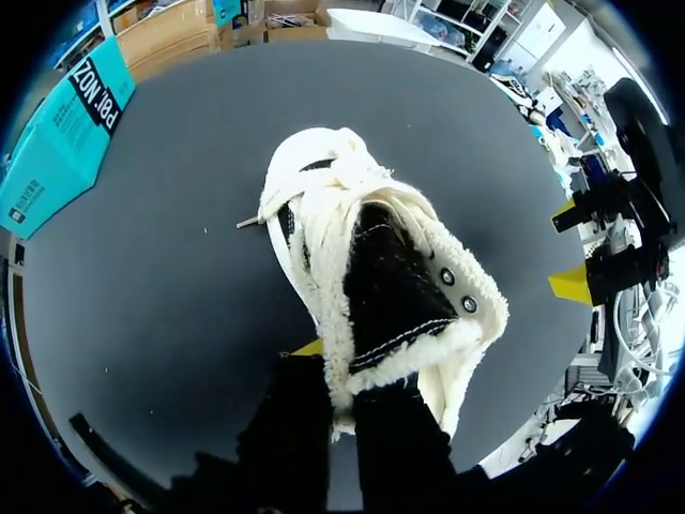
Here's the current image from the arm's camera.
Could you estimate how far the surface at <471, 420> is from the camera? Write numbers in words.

Sixteen centimetres.

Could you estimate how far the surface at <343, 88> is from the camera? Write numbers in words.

Twenty-three centimetres.

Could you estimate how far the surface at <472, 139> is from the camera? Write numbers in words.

Twenty-six centimetres.

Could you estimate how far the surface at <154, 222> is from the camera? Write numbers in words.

Fifteen centimetres.

